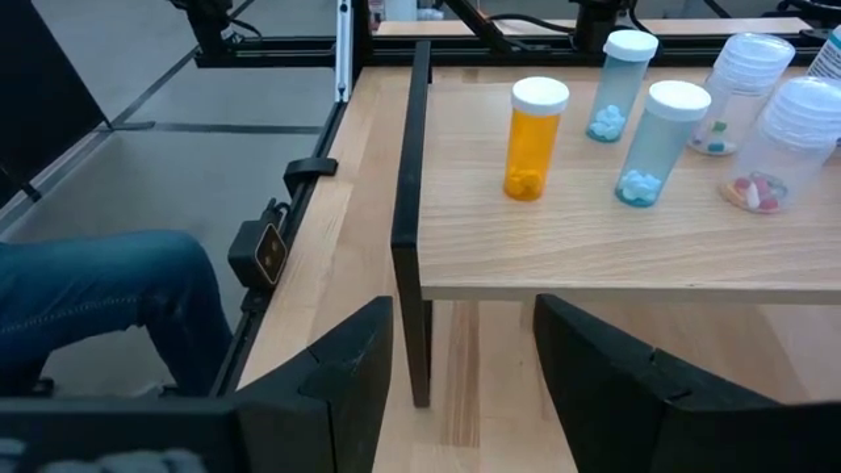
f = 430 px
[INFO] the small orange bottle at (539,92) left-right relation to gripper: right
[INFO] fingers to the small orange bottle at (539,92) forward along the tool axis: 11.6 cm
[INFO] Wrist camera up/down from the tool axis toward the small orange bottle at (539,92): up
